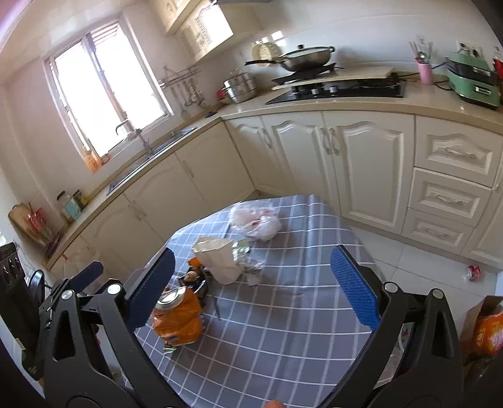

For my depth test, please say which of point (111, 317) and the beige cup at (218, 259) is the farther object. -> The beige cup at (218, 259)
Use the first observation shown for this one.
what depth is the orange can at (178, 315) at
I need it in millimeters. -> 253 mm
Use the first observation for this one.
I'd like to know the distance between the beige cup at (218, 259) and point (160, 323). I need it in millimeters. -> 161 mm
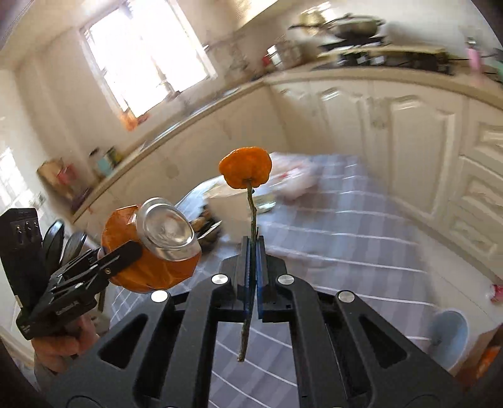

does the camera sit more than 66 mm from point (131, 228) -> Yes
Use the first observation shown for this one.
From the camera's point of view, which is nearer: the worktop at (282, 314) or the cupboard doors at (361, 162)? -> The worktop
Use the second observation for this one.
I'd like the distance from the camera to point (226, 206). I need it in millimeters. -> 267 mm
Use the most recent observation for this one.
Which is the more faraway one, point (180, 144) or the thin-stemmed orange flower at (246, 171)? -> Point (180, 144)
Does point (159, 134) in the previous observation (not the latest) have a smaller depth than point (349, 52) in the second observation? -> No
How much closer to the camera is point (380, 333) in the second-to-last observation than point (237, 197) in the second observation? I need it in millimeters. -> 223 mm
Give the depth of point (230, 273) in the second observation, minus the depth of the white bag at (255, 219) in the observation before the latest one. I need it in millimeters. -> -305 mm
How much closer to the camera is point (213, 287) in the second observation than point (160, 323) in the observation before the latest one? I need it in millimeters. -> 172 mm
